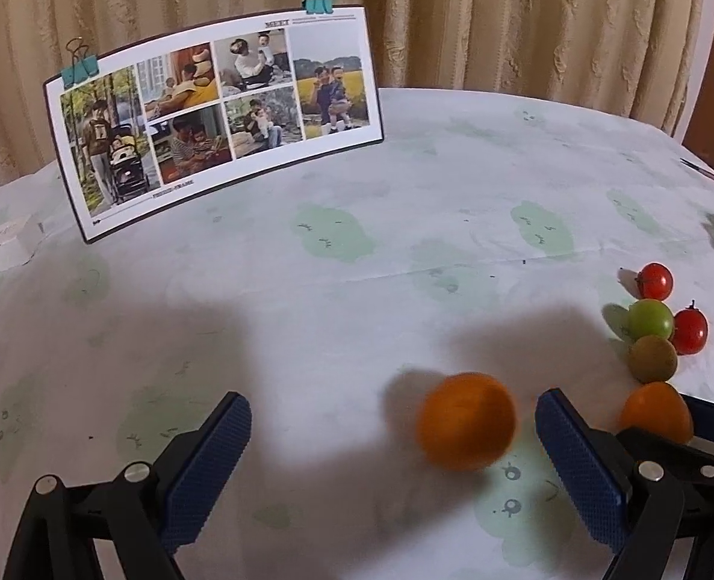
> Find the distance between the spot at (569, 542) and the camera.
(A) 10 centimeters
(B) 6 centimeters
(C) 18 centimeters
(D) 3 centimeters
A
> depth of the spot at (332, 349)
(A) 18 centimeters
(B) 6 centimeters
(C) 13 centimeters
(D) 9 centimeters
A
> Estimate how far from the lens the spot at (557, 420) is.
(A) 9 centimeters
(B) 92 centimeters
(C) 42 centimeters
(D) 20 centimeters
A
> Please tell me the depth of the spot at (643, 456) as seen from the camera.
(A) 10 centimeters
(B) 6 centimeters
A
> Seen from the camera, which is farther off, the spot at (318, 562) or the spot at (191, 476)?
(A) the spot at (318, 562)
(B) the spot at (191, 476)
A
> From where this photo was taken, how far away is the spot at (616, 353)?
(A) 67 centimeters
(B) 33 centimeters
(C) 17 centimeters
C
